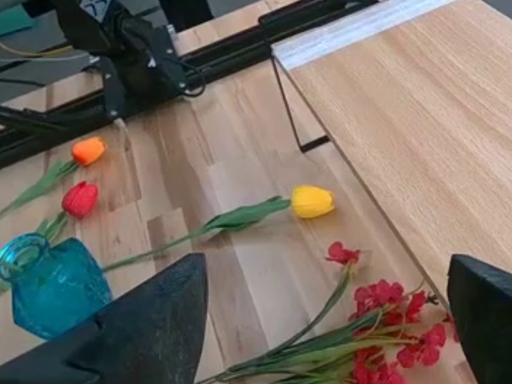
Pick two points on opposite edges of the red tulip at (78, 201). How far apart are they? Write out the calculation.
Actual span ≈ 4.4 cm
Edges: (72, 215), (88, 182)
Span in the image = sqrt((88 - 72)^2 + (215 - 182)^2) = 37 px
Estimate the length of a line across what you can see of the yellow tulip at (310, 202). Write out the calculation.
Actual span ≈ 4.3 cm
Edges: (292, 202), (333, 202)
Span in the image = 333 - 292 = 41 px
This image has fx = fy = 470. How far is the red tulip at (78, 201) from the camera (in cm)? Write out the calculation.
Depth = focal length * actual span / span in the image = 470 * 4.4 / 37 = 55.9 cm
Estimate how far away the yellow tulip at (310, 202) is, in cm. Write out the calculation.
Depth = focal length * actual span / span in the image = 470 * 4.3 / 41 = 49.3 cm
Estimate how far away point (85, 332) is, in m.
0.069
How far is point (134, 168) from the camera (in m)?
0.632
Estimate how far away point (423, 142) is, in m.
0.347
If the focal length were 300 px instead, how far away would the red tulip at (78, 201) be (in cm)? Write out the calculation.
Depth = focal length * actual span / span in the image = 300 * 4.4 / 37 = 35.7 cm
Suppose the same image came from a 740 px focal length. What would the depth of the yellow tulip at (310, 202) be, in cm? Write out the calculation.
Depth = focal length * actual span / span in the image = 740 * 4.3 / 41 = 77.6 cm
